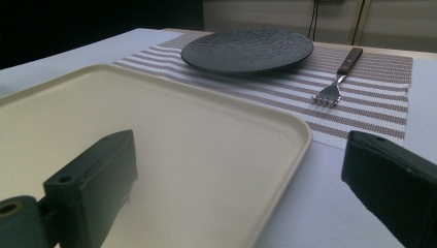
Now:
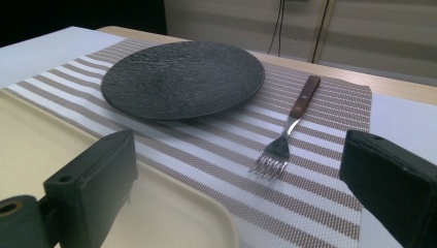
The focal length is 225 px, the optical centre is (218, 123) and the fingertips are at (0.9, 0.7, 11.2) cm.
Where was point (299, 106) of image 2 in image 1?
[345, 65]
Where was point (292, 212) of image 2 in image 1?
[347, 125]
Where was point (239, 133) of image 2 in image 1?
[296, 85]
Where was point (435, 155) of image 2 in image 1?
out of view
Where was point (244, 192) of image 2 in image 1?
[307, 115]
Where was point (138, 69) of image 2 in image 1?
[205, 48]
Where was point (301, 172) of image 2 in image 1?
[352, 105]
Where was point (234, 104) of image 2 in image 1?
[290, 63]
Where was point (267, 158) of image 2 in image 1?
[322, 98]
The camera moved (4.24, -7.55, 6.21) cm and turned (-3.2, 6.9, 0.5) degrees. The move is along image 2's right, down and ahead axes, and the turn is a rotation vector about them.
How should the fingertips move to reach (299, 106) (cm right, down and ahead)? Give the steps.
Same point in image 1: (345, 65)
Lens distortion: small
Without the rotation = (345, 65) rotated by (3.2, -6.9, -0.5) degrees = (313, 54)
Parallax in y = 54 - 106 = -52 px
Pixels from centre = 54 - 123 = -69 px
Depth = (focal length · move down - pixels from centre · move ahead) / parallax = (225 · (-7.55) - (-69) · 6.21) / (-52) = (-1698.75 - (-428.49)) / (-52) = -1270.26 / (-52) = 24.4 cm
Right of the camera = (x - centre x) · depth / focal length = (299 - 218) · 24.4 / 225 = 8.8 cm
Down from the camera = (y - centre y) · depth / focal length = (106 - 123) · 24.4 / 225 = -1.8 cm
Offset = (right, down, depth) - fingertips = (8.8, -1.8, 24.4) - (0.9, 0.7, 11.2) = (7.9, -2.5, 13.2) cm
If I closed now, would that point be between the fingertips? no
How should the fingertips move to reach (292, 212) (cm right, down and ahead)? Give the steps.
Same point in image 1: (347, 125)
Lens distortion: small
Without the rotation = (347, 125) rotated by (3.2, -6.9, -0.5) degrees = (313, 112)
Parallax in y = 112 - 212 = -100 px
Pixels from centre = 112 - 123 = -11 px
Depth = (focal length · move down - pixels from centre · move ahead) / parallax = (225 · (-7.55) - (-11) · 6.21) / (-100) = (-1698.75 - (-68.31)) / (-100) = -1630.44 / (-100) = 16.3 cm
Right of the camera = (x - centre x) · depth / focal length = (292 - 218) · 16.3 / 225 = 5.4 cm
Down from the camera = (y - centre y) · depth / focal length = (212 - 123) · 16.3 / 225 = 6.4 cm
Offset = (right, down, depth) - fingertips = (5.4, 6.4, 16.3) - (0.9, 0.7, 11.2) = (4.5, 5.7, 5.1) cm
If I closed now, would that point be between the fingertips? no
